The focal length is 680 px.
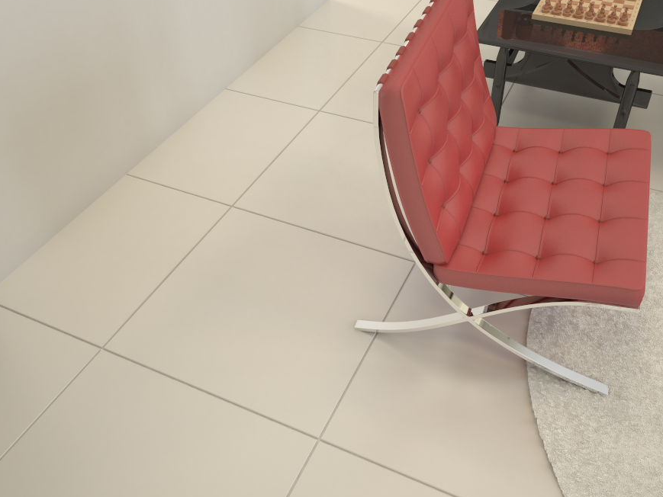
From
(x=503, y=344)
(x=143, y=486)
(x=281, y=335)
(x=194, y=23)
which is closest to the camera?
(x=143, y=486)

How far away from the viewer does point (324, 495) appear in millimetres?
1624

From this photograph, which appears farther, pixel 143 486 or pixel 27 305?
pixel 27 305

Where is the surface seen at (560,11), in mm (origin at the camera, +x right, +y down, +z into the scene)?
(870, -903, 2519)

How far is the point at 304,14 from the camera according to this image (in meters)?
3.50

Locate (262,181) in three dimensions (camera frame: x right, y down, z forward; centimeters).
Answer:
(-26, -25, 252)

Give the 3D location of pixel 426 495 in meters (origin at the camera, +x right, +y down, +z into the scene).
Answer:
(0.22, 0.58, 1.61)

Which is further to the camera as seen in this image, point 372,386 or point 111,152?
point 111,152

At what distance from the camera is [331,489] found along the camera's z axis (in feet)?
5.36

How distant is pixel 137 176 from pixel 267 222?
0.59m

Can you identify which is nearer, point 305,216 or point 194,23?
point 305,216

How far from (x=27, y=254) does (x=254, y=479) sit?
3.73 feet

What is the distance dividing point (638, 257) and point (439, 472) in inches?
27.7

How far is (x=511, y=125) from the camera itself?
9.00 feet

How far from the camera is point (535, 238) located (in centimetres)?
173

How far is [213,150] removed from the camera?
8.78ft

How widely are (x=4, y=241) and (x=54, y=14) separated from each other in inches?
28.5

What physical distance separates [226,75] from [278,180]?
30.0 inches

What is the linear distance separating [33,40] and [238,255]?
0.90 metres

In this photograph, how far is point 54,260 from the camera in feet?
7.35

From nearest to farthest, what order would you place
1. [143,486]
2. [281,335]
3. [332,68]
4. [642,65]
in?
[143,486] → [281,335] → [642,65] → [332,68]

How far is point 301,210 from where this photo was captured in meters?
2.39

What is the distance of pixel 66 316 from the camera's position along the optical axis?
2.06 m
